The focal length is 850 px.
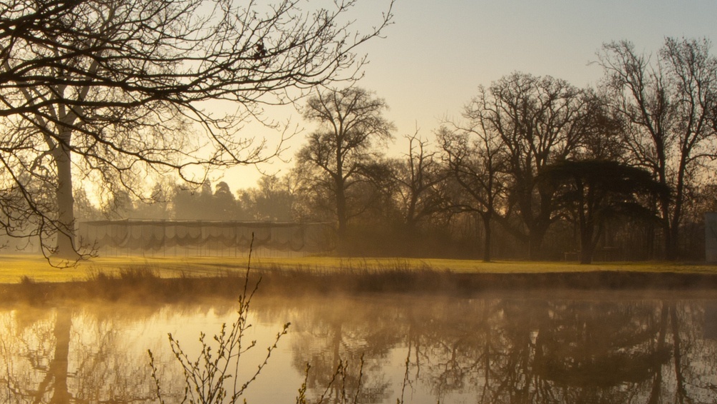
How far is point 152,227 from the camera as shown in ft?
132

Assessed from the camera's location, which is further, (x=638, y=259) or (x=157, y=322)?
(x=638, y=259)

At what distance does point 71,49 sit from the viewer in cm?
593

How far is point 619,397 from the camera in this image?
927cm

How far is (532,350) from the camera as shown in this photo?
12071mm

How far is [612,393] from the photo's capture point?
9476 mm

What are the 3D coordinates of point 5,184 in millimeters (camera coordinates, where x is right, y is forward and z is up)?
(-4188, 9778, 203)

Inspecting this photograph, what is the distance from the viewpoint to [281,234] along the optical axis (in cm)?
4319

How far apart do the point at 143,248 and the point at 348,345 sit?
1156 inches

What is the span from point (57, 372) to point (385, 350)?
434cm

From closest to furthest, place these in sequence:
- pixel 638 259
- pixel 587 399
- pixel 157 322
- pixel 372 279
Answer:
pixel 587 399, pixel 157 322, pixel 372 279, pixel 638 259

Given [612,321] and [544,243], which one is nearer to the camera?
[612,321]

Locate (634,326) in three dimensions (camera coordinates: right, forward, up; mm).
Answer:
(4770, 15390, -2143)

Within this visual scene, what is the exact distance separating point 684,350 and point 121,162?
9.02 meters

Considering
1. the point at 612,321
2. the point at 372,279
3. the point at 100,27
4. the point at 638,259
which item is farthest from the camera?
the point at 638,259

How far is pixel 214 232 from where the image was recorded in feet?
141

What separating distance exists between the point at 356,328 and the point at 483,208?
105ft

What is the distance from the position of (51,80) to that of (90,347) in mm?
5769

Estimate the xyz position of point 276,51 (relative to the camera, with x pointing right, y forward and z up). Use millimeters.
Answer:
(-609, 6190, 1107)

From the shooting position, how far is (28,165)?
7790 millimetres

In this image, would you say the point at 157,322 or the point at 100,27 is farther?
the point at 157,322

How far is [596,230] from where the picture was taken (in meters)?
41.6

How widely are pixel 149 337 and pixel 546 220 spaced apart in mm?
32330
